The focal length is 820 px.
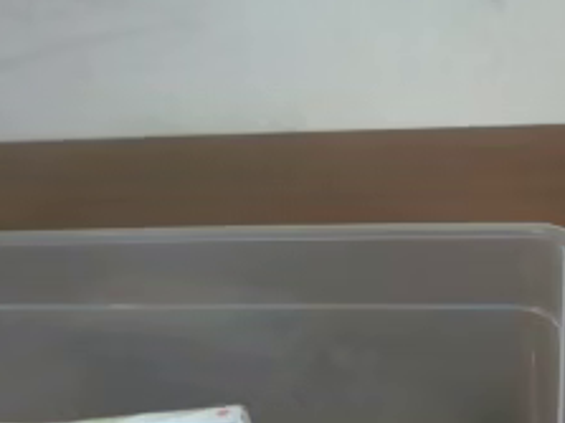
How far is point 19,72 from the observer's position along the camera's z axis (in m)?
0.737

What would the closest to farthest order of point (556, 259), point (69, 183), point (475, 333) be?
1. point (556, 259)
2. point (475, 333)
3. point (69, 183)

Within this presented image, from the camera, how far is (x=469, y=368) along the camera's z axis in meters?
0.313

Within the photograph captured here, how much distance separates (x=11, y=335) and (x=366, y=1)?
0.360m

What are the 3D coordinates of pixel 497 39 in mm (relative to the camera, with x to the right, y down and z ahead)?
(161, -129, 598)

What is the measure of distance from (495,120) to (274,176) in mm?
177

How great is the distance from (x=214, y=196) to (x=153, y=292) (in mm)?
261

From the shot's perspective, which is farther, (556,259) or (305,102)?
(305,102)

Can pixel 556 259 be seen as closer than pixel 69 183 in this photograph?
Yes

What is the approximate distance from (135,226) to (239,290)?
0.870 ft

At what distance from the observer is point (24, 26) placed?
713mm

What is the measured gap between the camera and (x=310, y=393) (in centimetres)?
34.5

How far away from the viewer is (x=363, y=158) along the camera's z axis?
2.021ft

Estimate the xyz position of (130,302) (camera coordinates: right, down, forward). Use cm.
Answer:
(-5.8, 3.7, 35.1)

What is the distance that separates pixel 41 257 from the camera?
0.354 metres

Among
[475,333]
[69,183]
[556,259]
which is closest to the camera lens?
[556,259]

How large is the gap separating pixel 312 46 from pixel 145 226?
190 mm

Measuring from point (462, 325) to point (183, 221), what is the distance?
0.985ft

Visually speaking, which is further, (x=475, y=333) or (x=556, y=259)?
(x=475, y=333)

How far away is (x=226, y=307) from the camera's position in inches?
13.21

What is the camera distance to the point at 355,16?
0.624m

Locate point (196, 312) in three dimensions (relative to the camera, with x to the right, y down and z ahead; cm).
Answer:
(-3.2, 4.0, 34.3)

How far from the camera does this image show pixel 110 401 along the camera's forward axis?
0.383 m
